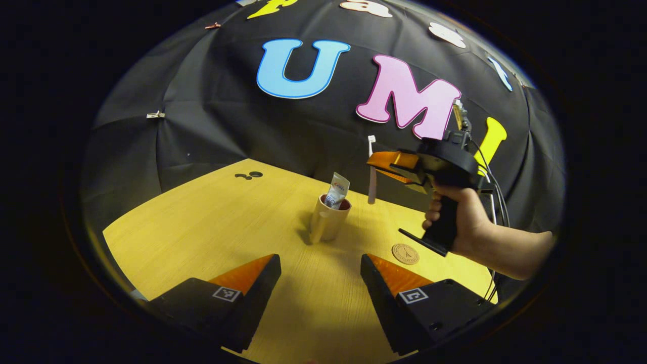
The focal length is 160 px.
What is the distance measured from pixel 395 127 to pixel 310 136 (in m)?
0.310

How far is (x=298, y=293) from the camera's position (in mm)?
218

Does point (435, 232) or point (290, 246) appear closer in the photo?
point (435, 232)

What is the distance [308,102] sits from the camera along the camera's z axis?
0.491m

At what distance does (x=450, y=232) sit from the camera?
150mm

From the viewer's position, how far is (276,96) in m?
0.493

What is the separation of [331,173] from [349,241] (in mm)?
351

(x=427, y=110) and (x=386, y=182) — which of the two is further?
(x=386, y=182)

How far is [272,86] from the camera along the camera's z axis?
460mm

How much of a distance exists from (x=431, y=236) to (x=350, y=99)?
1.614 feet

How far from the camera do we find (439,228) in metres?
0.164

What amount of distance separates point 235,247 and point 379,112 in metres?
0.581

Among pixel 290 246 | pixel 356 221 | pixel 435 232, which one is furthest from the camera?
pixel 356 221

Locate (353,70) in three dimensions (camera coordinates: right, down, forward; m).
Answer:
(0.100, -0.420, 0.392)

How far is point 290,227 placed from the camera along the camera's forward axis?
0.390 metres

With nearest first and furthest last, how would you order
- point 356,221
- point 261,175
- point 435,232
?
point 435,232, point 356,221, point 261,175

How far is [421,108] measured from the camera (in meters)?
0.415

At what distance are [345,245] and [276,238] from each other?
16.9 centimetres

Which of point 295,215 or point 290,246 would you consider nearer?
point 290,246

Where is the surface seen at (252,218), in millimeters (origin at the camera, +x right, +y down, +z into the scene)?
(-180, 96, 377)

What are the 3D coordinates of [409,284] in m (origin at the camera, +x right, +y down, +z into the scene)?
(0.063, 0.082, 0.084)

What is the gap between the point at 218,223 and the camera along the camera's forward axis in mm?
310

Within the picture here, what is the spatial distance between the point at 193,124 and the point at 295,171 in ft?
1.907
